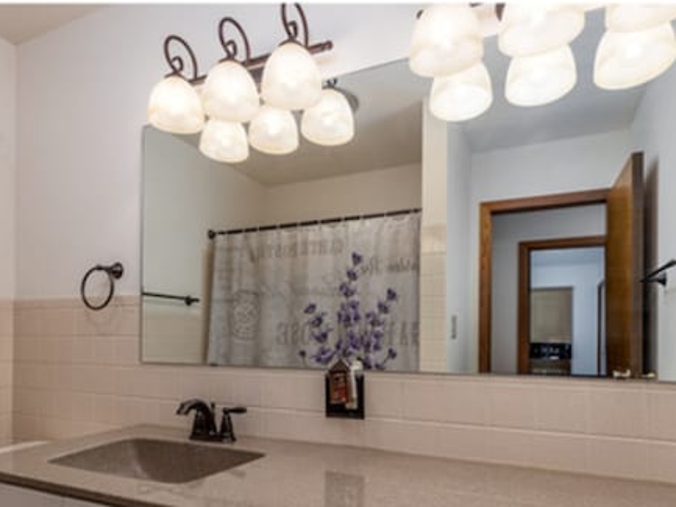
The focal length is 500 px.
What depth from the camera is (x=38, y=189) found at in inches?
80.3

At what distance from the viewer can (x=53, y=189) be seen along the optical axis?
200 cm

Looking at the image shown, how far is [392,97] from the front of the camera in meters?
1.47

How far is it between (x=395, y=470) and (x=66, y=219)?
1598 mm

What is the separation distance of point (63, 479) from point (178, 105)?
108 centimetres

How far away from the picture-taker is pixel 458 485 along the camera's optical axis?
3.39 feet

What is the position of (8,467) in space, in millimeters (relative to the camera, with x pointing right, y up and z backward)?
(-798, -518, -1148)

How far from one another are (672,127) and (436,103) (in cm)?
55

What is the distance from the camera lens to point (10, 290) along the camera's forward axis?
2032 mm

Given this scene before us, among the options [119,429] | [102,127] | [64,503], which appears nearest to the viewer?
[64,503]

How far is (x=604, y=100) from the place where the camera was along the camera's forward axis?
123 centimetres

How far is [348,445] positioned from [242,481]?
40cm

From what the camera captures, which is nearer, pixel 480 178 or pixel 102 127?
pixel 480 178

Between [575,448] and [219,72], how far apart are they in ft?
4.45

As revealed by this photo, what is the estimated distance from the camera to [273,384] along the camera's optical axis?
1500mm

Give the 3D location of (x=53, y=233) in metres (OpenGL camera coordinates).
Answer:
(-1.15, 0.08, -1.98)

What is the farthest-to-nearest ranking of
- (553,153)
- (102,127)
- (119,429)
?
(102,127)
(119,429)
(553,153)

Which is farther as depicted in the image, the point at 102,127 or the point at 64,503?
the point at 102,127

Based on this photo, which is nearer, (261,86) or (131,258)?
(261,86)

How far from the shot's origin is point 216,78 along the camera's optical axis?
57.2 inches

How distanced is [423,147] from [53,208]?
1506mm

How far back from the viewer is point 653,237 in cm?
118

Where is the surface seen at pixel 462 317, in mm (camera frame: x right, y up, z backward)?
(332, -174, -1334)
